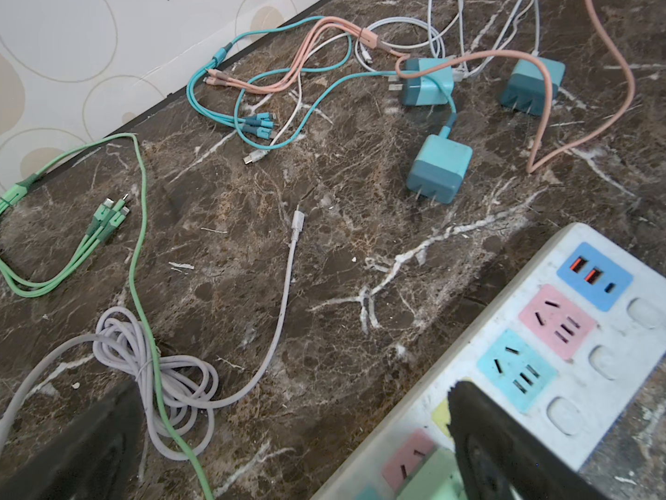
**With y pointing up, when moving the mouse from the teal plug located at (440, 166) to the white power strip, is the vertical offset negative or positive?**
Negative

**To move the view from the white power strip over to the teal plug, should the camera pan left or right?**
Left

**Would a rightward swipe starting at the white power strip, as seen by the camera, head toward the teal plug?**
No

**Suppose you tipped the photo onto its side so its top edge faced right. Which of the teal plug or the white power strip would sit nearer the right edge?**
The teal plug

